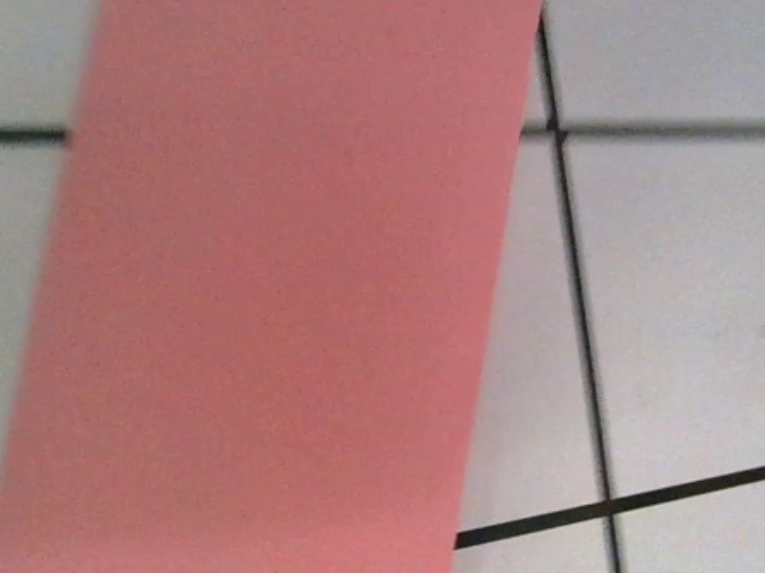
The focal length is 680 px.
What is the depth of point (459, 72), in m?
0.172
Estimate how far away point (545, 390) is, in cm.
17.4
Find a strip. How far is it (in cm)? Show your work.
Pixel: (274, 344)
Opposite edges: (39, 287), (483, 361)
Size in the image = √((483 − 39)² + (361 − 287)²) = 450 px
Physical size ≈ 10.0 cm
Distance from the camera = focal length × physical size ÷ size in the image = 680 × 10.0 ÷ 450 = 15.1 cm
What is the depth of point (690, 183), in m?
0.193
